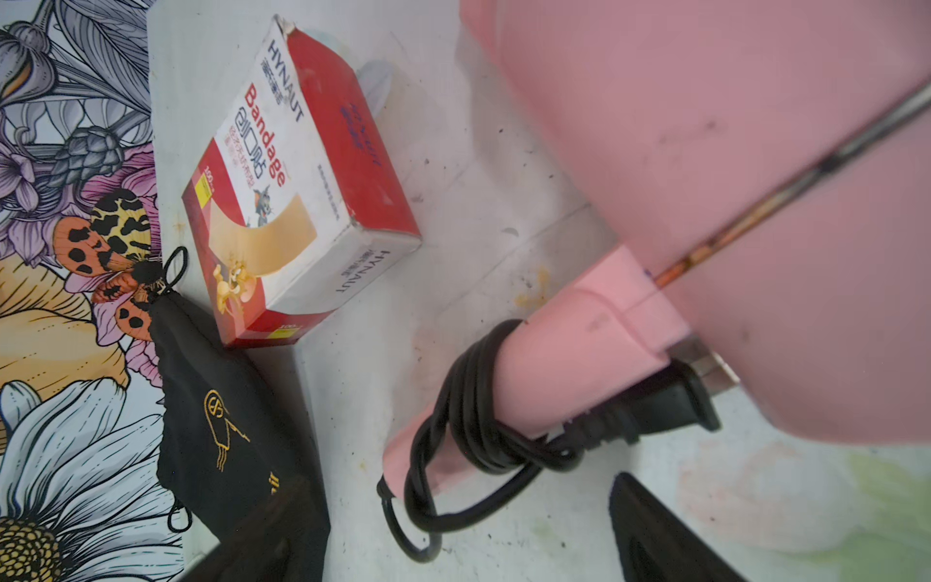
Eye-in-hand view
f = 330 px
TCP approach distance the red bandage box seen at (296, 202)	9.3 centimetres
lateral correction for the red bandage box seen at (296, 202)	left by 7.7 centimetres
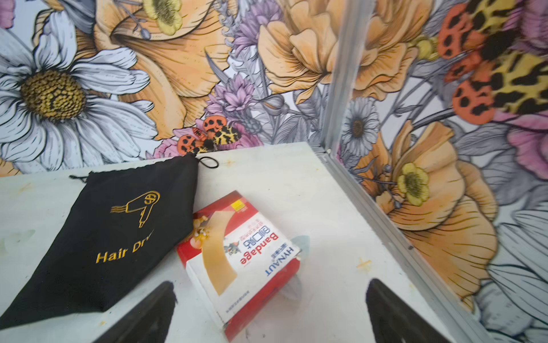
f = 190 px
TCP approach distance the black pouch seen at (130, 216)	17.5 centimetres
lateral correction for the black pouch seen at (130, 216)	left by 21.4 centimetres
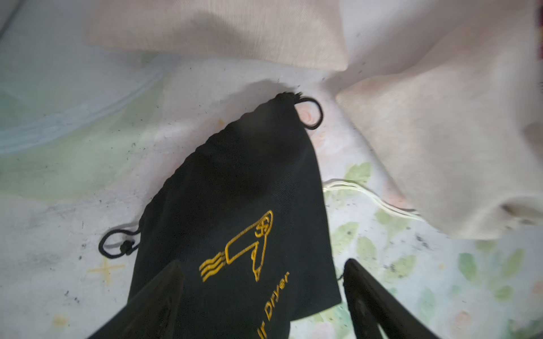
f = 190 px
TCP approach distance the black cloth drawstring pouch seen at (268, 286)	4.4 centimetres
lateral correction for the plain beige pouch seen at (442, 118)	right by 15.1 centimetres
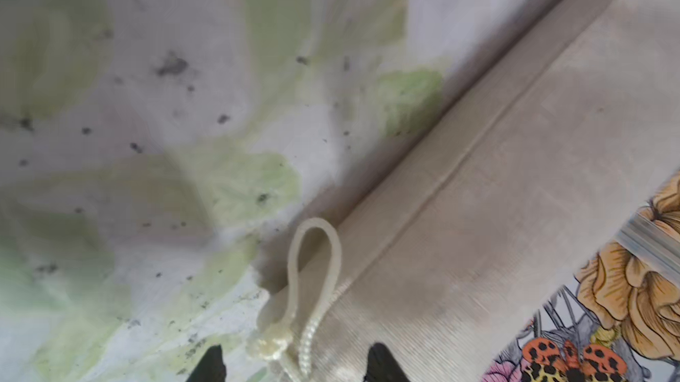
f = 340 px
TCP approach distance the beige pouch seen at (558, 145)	5.3 centimetres
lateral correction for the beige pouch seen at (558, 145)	right by 9.3 centimetres
